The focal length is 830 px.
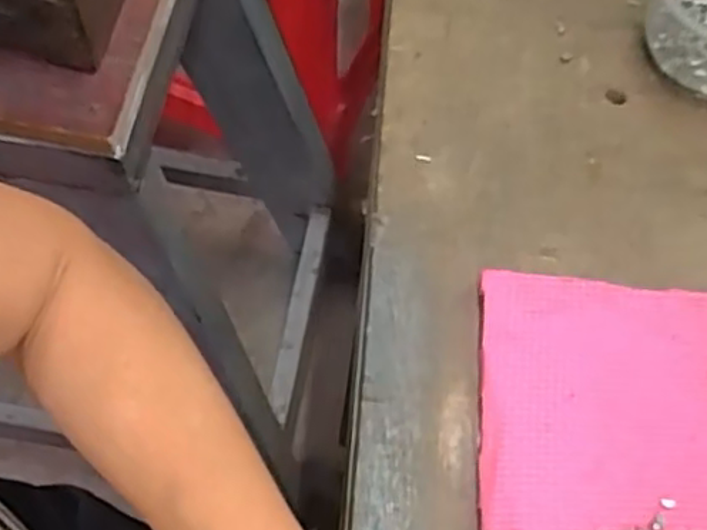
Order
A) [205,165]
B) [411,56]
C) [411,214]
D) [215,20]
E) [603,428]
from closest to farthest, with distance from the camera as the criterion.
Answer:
[603,428] → [411,214] → [411,56] → [215,20] → [205,165]

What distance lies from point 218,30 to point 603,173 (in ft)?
1.487

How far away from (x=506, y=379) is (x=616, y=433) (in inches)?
2.27

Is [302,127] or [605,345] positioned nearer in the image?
[605,345]

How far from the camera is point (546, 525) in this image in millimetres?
373

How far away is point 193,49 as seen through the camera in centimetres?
85.0

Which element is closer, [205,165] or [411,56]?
[411,56]

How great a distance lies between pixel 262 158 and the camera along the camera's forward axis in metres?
1.019

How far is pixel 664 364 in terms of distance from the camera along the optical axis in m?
0.415

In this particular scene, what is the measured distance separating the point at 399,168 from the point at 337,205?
0.758 metres

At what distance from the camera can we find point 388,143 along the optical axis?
479 millimetres

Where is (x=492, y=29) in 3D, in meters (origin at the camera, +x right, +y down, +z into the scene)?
(0.085, -0.143, 0.528)

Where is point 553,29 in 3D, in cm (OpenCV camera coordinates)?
(12.2, -14.2, 52.3)

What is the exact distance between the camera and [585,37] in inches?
20.73

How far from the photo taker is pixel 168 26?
0.585m

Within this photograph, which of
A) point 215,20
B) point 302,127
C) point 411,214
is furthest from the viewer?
point 302,127

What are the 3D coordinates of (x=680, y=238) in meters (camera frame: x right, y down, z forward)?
(0.179, -0.013, 0.462)

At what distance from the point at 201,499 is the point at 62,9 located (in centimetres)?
31.3

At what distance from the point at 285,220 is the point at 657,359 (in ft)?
2.563

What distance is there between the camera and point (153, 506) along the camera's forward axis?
0.334 metres

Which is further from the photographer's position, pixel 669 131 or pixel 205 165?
pixel 205 165

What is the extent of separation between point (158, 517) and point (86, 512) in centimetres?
24.3

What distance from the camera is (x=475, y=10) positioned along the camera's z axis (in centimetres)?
53.6
